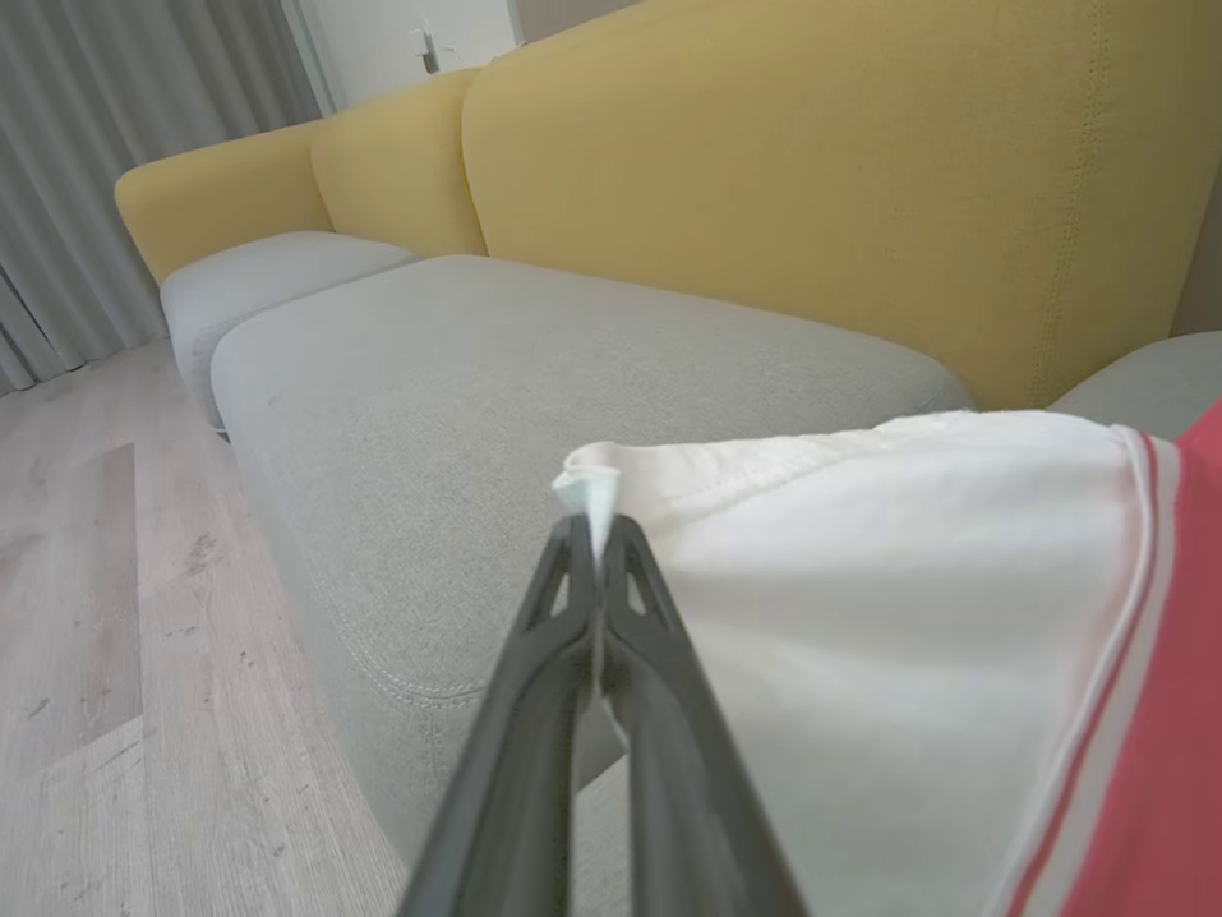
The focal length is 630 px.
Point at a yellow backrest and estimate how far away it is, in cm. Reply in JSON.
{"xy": [904, 167], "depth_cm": 54.6}
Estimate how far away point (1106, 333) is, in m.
0.548
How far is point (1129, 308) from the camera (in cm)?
55.1
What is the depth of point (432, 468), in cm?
48.9
